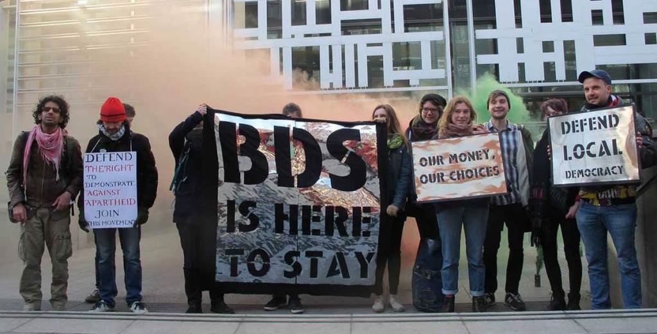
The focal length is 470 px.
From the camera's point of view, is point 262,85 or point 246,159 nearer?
point 246,159

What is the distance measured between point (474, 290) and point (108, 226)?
8.90ft

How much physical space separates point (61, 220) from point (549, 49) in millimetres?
6362

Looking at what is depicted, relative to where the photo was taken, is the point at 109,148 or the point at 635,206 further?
the point at 109,148

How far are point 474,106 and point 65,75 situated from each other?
5.85 metres

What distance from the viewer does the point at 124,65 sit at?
657 centimetres

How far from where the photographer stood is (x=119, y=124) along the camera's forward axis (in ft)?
11.7

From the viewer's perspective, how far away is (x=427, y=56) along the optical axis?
679cm

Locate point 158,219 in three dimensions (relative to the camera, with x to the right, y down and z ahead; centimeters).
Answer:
(-252, 78, 689)

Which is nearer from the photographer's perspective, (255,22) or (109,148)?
(109,148)

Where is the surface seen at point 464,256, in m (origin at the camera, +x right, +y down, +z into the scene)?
(1.46, 0.95, 4.98)

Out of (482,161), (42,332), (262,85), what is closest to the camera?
(42,332)

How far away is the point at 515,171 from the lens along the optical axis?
3475 mm

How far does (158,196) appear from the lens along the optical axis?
20.4ft

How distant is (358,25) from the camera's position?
22.8 ft

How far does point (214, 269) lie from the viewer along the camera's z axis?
3.46 metres

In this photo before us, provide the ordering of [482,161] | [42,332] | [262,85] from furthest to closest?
1. [262,85]
2. [482,161]
3. [42,332]

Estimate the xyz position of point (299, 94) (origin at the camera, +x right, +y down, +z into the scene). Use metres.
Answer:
(-0.41, -1.05, 6.77)

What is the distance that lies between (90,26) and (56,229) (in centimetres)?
433

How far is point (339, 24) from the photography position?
6863mm

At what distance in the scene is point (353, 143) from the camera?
3.60m

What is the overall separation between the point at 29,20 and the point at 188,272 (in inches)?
237

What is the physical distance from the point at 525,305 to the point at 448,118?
1.60 m
